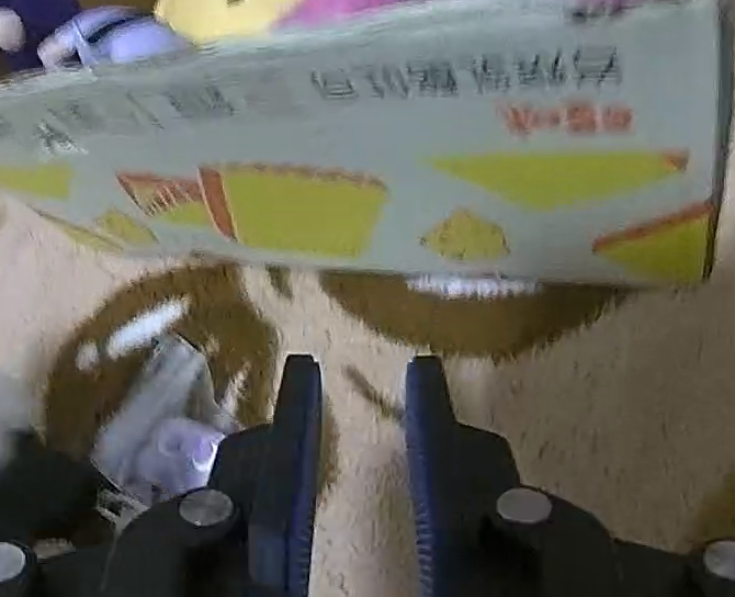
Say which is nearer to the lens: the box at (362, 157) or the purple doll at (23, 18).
The box.
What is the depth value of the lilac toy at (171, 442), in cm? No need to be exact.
Approx. 22 cm.
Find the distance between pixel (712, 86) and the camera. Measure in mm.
Approx. 97 mm.
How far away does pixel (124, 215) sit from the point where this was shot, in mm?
Approx. 218 mm.
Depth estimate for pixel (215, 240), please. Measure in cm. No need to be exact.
Approx. 22 cm.
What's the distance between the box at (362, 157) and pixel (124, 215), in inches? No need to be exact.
Approx. 4 in.
